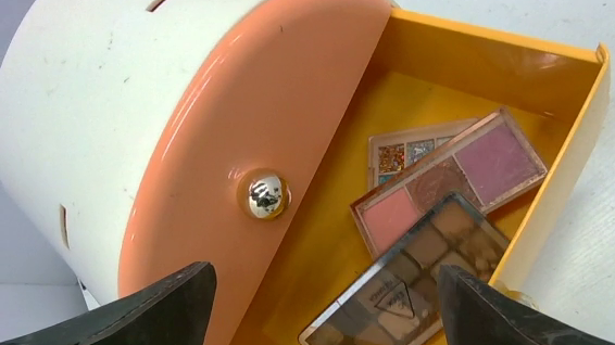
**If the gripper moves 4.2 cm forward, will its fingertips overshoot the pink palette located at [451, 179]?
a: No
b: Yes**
a

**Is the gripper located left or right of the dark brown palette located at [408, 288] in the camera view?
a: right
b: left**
b

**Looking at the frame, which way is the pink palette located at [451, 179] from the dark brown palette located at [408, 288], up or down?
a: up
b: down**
a

